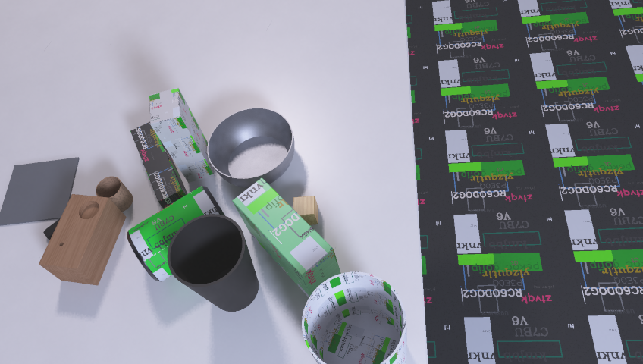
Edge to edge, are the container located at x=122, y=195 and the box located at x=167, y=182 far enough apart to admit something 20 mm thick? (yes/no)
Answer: yes
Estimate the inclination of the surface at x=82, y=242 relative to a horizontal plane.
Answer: about 0°
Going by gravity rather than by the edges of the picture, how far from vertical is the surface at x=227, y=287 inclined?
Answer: about 7°
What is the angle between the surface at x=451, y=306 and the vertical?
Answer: about 90°
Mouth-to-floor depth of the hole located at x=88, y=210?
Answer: about 7 mm
